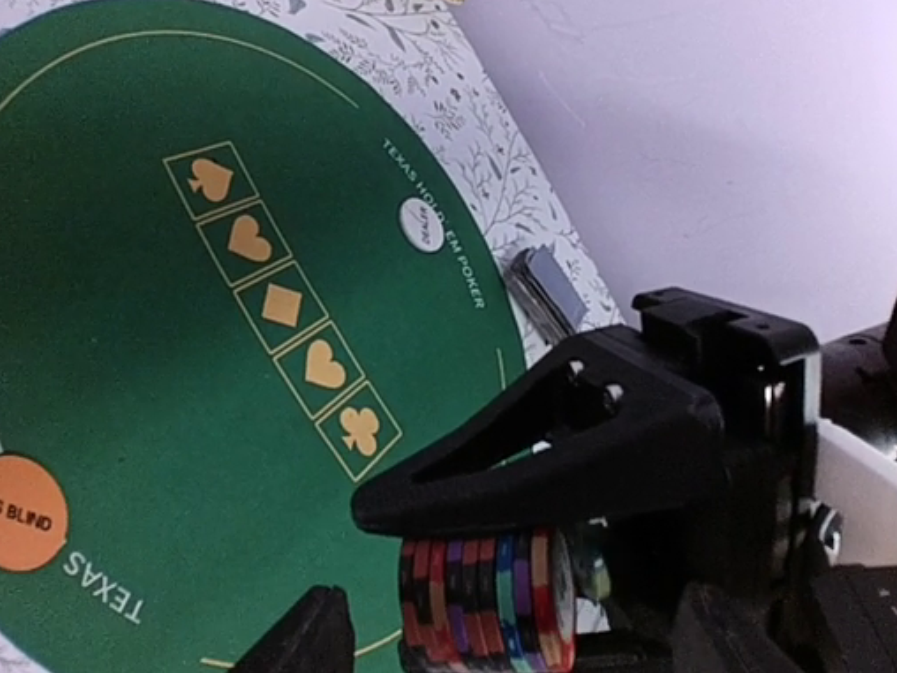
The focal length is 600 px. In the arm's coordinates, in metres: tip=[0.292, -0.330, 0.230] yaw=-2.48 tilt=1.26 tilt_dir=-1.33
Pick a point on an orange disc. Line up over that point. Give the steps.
Orange disc: at (16, 514)
Spot straight below the gripper: (411, 623)
Gap right in the picture: about -0.059 m
Gap up in the picture: about 0.025 m
Picture right, in the arm's axes = (cos(yaw), sin(yaw)) = (cos(-2.48), sin(-2.48)) = (-0.789, -0.614)
Picture up, in the arm's axes = (-sin(yaw), cos(yaw)) = (0.614, -0.789)
Move = gap right * picture right + gap up * picture up = -0.059 * (-0.789, -0.614) + 0.025 * (0.614, -0.789) = (0.062, 0.017) m
New position = tip + move = (0.292, -0.330) + (0.062, 0.017) = (0.354, -0.313) m
Length of the move = sqrt(0.062^2 + 0.017^2) = 0.064 m
Lined up to begin with (within 0.02 m)? 0.064 >= 0.02, so no
